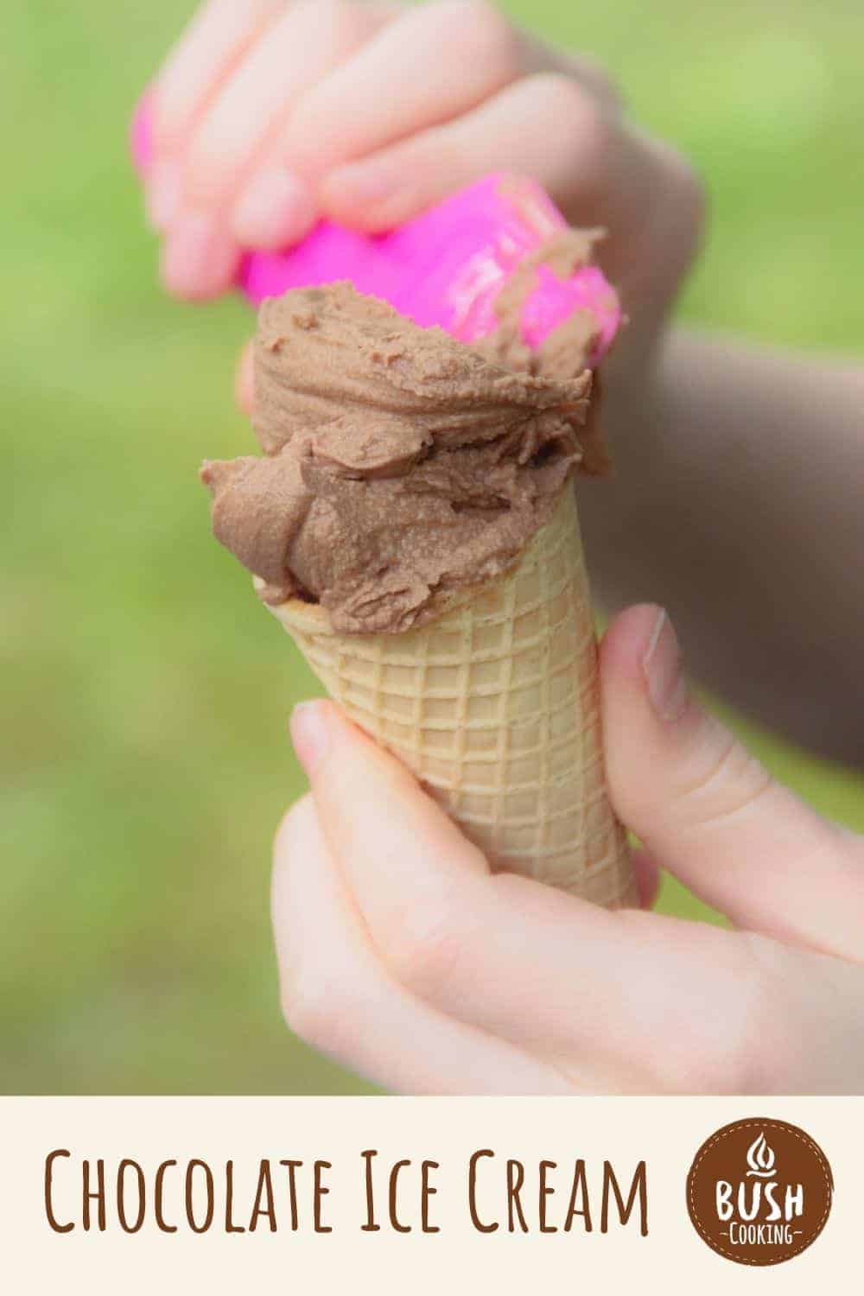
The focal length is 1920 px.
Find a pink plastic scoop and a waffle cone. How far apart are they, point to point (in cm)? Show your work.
Pink plastic scoop: pixel (438, 262), depth ≈ 35.2 cm
Waffle cone: pixel (496, 712), depth ≈ 33.8 cm
Difference in the image plane ≈ 8.3 cm
Depth difference = 35.2 - 33.8 = 1.4 cm
Straight-line distance = sqrt(difference in the image plane^2 + depth difference^2) = sqrt(8.3^2 + 1.4^2) = 8.4 cm
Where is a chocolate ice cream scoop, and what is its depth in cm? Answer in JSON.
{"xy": [389, 459], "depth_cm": 30.3}
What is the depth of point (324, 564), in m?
0.308
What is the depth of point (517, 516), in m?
0.317
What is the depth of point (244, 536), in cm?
30.7
